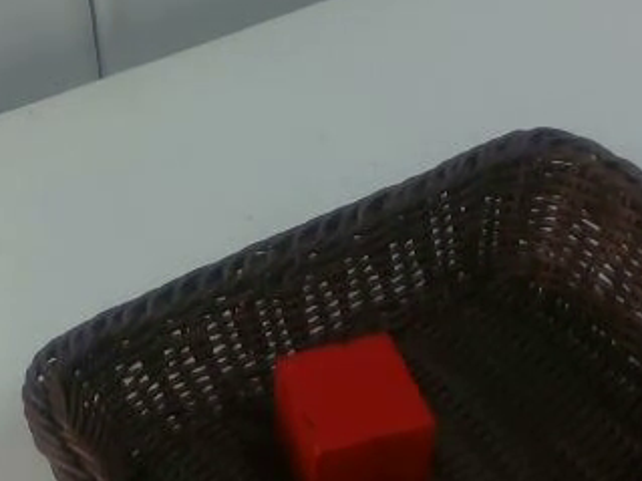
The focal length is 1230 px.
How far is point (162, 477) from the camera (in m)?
0.52
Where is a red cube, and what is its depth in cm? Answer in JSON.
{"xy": [357, 421], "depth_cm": 47.2}
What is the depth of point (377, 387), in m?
0.48
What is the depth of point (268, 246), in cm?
53.1
